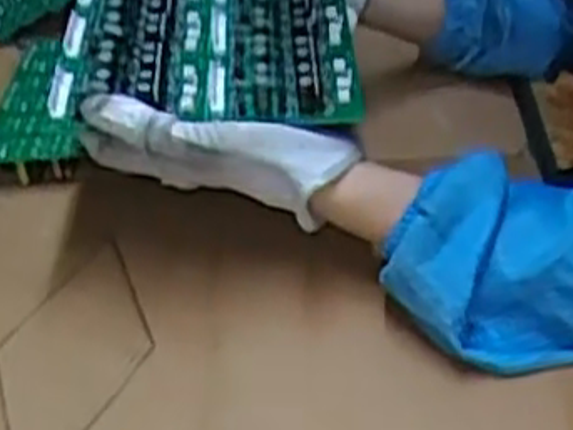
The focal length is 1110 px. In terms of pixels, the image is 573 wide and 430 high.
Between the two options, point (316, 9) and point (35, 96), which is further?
point (35, 96)

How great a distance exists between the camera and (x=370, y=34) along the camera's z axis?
85.6 cm

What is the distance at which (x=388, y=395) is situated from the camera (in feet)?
1.890

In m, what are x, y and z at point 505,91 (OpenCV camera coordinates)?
(0.177, -0.100, 0.897)

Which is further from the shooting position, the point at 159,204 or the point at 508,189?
the point at 159,204

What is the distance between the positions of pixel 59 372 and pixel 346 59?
0.251 m

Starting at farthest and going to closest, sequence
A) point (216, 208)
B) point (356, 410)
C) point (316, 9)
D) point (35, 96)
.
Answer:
point (35, 96) → point (316, 9) → point (216, 208) → point (356, 410)

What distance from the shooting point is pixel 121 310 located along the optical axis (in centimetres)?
64.3

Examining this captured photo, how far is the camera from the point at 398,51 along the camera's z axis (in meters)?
0.901

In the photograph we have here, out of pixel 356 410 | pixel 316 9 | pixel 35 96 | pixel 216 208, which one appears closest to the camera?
pixel 356 410

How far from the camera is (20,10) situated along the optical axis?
1.006 metres

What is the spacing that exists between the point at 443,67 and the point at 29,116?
0.327 metres

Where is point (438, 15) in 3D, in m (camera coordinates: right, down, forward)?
(0.133, -0.173, 0.968)

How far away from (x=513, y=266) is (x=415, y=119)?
0.319m

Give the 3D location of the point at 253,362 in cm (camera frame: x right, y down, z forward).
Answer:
(-1.8, 7.9, 60.0)

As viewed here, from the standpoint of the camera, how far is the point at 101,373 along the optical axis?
59.1cm

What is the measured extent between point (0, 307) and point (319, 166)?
212 millimetres

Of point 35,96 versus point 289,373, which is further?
point 35,96

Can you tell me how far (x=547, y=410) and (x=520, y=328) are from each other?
1.82 inches

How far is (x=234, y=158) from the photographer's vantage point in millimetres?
607

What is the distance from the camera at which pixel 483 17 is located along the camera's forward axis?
0.850 m

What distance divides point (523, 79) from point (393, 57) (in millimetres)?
107

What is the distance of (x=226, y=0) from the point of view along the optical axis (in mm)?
763
